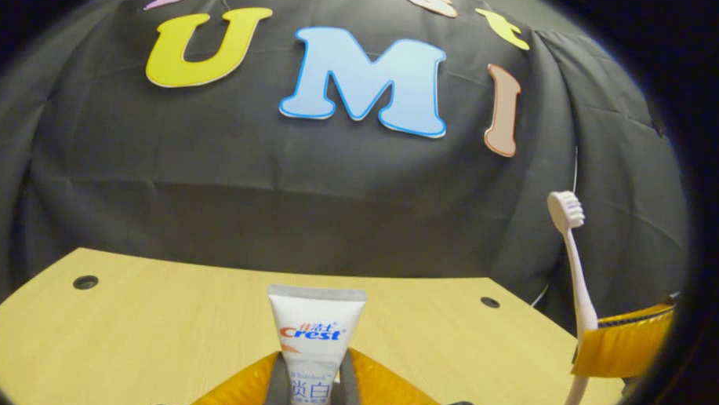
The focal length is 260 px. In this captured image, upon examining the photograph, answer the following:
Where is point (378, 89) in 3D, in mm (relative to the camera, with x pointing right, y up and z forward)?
(55, 301, 533)

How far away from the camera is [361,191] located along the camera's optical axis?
0.568 m

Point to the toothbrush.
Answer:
(578, 264)

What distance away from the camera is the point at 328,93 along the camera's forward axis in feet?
1.666

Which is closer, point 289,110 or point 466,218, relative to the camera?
point 289,110

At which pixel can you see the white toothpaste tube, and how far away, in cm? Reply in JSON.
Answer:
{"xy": [315, 343], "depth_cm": 9.1}

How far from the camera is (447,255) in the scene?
671 mm

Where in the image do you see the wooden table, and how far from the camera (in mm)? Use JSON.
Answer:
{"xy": [127, 343], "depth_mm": 165}

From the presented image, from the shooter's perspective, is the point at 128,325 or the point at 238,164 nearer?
the point at 128,325

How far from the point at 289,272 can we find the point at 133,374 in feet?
1.433

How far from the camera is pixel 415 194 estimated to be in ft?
1.988

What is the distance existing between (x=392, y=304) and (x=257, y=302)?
0.269 m

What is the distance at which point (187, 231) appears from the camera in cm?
46.6

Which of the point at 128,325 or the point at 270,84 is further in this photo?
the point at 270,84

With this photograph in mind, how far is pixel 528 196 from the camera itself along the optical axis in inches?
26.80

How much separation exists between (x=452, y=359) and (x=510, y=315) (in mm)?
319

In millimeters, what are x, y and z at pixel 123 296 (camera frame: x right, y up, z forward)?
(-395, -164, 253)

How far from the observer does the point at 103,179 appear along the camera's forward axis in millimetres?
368

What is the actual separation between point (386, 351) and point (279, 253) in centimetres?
34.1

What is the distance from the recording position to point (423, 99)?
565 mm
